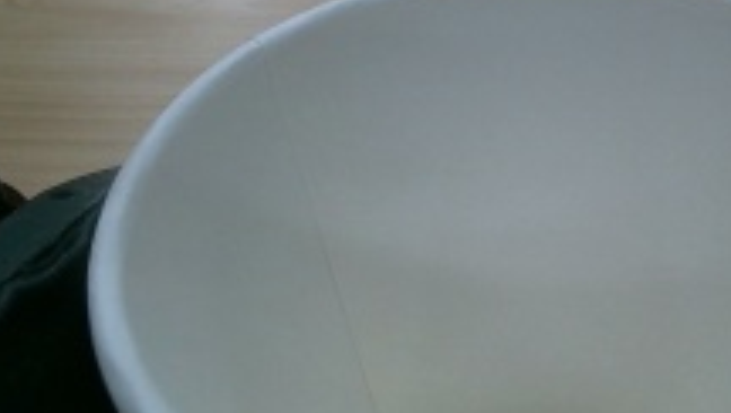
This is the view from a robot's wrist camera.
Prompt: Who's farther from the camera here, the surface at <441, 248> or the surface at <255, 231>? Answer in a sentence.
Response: The surface at <441, 248> is the more distant one.

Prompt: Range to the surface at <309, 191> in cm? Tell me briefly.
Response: 9.9 cm or so.

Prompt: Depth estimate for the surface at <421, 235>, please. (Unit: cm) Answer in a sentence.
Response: The camera is 11.4 cm from the surface at <421, 235>.

